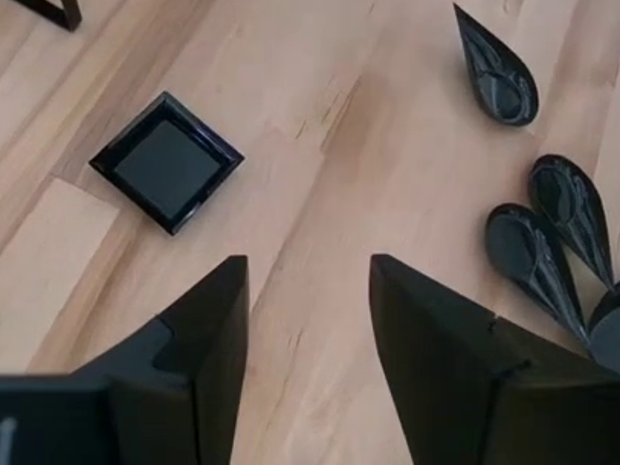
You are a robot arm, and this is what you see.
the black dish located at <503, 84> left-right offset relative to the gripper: right: 15 cm
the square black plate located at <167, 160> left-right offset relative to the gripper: left: 7 cm
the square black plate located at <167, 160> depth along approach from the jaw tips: 18 cm
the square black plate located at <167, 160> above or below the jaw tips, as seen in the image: above
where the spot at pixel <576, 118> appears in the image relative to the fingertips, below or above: above
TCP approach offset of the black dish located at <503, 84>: 26 cm
